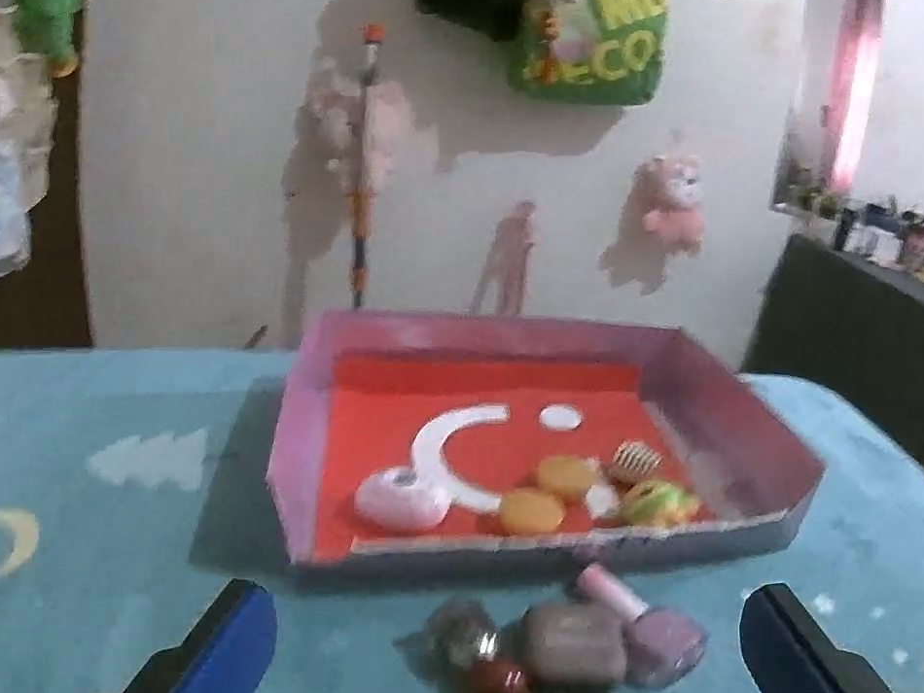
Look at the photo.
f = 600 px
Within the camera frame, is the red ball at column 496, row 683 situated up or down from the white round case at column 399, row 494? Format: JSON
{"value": "down"}
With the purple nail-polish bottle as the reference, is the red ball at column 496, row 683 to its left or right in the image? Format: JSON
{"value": "left"}
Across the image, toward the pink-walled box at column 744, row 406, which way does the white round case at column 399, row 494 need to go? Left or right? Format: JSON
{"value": "right"}
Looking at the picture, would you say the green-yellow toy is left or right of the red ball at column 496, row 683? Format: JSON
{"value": "right"}
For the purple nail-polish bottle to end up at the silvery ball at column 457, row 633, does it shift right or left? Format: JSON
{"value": "left"}
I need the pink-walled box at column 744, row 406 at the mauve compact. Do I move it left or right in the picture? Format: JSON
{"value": "left"}
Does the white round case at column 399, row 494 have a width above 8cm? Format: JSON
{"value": false}
